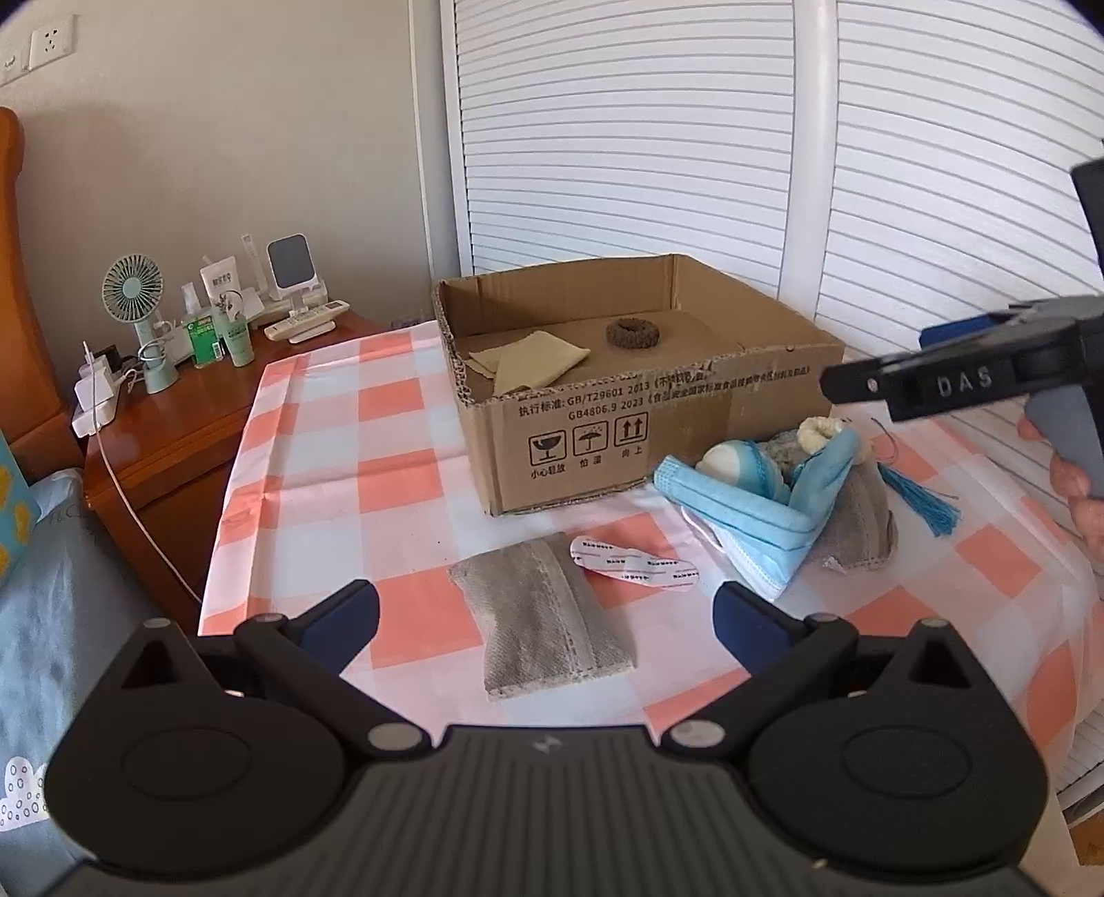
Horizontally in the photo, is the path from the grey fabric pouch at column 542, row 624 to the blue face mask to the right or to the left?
Right
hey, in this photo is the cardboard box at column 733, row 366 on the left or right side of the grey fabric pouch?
Right
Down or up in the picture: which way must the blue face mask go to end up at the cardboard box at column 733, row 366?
Up
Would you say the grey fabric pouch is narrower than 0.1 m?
Yes
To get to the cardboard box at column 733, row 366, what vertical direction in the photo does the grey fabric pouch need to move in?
Up
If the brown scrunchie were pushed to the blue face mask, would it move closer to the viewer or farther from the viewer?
Closer
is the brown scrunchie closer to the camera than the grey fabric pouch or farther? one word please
Farther
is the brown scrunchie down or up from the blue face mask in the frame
Up
